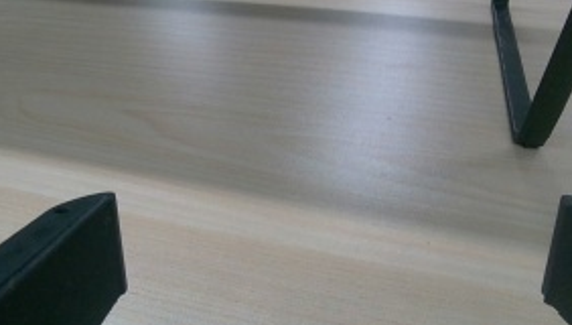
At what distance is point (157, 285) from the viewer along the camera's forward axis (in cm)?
20.3

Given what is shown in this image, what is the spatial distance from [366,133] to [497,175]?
87 millimetres

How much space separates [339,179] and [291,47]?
7.62 inches

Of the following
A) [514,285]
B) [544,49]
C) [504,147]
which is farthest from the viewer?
[544,49]

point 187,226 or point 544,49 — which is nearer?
point 187,226

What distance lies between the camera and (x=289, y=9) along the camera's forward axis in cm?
48.8

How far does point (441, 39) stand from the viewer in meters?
0.418

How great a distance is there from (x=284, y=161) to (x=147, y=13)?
30.8cm

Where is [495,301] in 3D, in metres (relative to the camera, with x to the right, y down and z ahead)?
(0.093, 0.061, 0.190)

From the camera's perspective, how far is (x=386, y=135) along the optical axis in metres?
0.300

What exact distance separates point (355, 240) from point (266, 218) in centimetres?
4.9

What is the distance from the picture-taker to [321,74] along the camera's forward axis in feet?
1.216

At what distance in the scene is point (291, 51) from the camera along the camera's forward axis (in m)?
0.407

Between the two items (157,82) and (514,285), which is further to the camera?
(157,82)

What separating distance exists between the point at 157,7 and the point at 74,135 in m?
0.248

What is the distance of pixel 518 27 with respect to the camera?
431mm

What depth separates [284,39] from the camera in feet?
1.404

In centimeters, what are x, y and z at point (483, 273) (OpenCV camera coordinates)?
(9.3, 5.2, 20.4)

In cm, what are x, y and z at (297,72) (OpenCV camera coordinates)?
(1.0, -7.6, 37.7)

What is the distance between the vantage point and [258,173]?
0.889 ft

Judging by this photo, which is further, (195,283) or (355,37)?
(355,37)

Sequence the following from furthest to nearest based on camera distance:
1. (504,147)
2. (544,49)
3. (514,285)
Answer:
(544,49)
(504,147)
(514,285)

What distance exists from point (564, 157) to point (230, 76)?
10.04 inches
